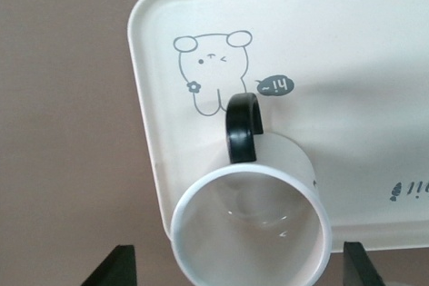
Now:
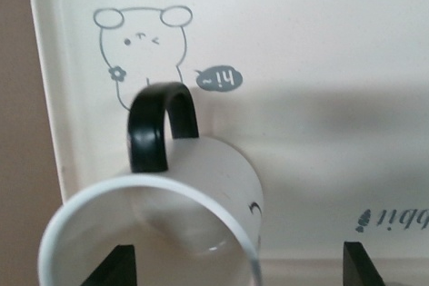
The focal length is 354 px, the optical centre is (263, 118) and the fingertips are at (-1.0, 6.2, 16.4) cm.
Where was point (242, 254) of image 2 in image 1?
[308, 221]
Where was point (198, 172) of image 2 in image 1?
[277, 159]
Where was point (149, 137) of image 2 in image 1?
[242, 136]
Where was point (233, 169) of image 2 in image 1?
[296, 156]
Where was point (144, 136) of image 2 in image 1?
[238, 135]
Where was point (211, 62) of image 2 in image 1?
[268, 73]
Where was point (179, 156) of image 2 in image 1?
[258, 149]
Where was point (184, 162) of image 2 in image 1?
[264, 152]
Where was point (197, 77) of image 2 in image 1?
[258, 86]
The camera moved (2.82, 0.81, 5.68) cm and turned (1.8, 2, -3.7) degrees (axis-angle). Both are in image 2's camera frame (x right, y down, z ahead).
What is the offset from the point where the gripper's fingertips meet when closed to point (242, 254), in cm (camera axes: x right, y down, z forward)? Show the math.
Match in image 1: (308, 221)
Lens distortion: small
Corrected for the turn = (308, 221) rotated by (-1.8, -2, 3.7) degrees = (289, 235)
Shift in x = 289 - 242 = 47 px
Pixels from centre = 289 - 263 = 26 px
Depth = (focal length * move right - pixels from centre * move ahead) / shift = (354 * 2.82 - 26 * 5.68) / 47 = (998.28 - 147.68) / 47 = 850.6 / 47 = 18.1 cm
Right of the camera = (x - centre x) * depth / focal length = (242 - 263) * 18.1 / 354 = -1.1 cm
Down from the camera = (y - centre y) * depth / focal length = (254 - 118) * 18.1 / 354 = 7.0 cm
Offset = (right, down, depth) - fingertips = (-1.1, 7.0, 18.1) - (-1.0, 6.2, 16.4) = (-0.1, 0.8, 1.7) cm
Is that point where the fingertips would close? no
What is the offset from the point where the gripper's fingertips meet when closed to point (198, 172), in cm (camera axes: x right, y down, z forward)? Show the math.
Match in image 1: (277, 159)
Lens distortion: small
Corrected for the turn = (277, 159) rotated by (-1.8, -2, 3.7) degrees = (262, 171)
Shift in x = 262 - 198 = 64 px
Pixels from centre = 262 - 263 = -1 px
Depth = (focal length * move right - pixels from centre * move ahead) / shift = (354 * 2.82 - (-1) * 5.68) / 64 = (998.28 - (-5.68)) / 64 = 1003.96 / 64 = 15.7 cm
Right of the camera = (x - centre x) * depth / focal length = (198 - 263) * 15.7 / 354 = -2.9 cm
Down from the camera = (y - centre y) * depth / focal length = (172 - 118) * 15.7 / 354 = 2.4 cm
Offset = (right, down, depth) - fingertips = (-2.9, 2.4, 15.7) - (-1.0, 6.2, 16.4) = (-1.9, -3.8, -0.7) cm
Is that point where the fingertips would close? no
